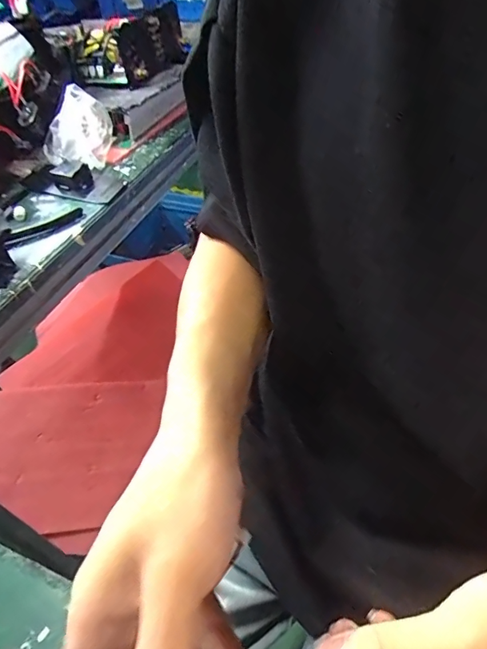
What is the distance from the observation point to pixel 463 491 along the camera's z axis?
0.330 meters

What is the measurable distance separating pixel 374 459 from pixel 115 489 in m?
0.546

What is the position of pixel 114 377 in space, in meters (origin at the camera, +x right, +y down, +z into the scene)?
(-0.263, 0.109, 0.875)

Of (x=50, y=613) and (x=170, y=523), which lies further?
(x=50, y=613)

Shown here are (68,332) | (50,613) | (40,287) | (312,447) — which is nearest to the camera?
(50,613)

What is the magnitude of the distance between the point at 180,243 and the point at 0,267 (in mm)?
1050

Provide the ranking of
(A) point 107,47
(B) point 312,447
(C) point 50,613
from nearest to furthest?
(C) point 50,613 → (B) point 312,447 → (A) point 107,47

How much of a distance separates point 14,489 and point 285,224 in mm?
754

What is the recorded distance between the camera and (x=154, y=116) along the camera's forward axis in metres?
0.621

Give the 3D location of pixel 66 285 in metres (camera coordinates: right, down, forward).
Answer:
(-0.207, -0.045, 0.501)

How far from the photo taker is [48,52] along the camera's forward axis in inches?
21.99

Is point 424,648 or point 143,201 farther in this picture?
point 143,201

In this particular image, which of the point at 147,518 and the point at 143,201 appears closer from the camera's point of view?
the point at 147,518

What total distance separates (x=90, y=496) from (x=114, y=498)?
0.042 meters

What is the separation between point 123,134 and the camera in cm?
60.2

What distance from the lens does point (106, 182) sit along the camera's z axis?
1.778ft

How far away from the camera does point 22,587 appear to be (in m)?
0.252

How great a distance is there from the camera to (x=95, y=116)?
1.769 feet

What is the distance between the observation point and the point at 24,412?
84.3 cm

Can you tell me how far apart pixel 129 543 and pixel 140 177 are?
1.591 feet

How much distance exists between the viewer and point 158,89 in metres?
0.599

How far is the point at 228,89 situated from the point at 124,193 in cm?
33.0

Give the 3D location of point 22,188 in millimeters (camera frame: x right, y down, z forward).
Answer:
(-282, -173, 545)
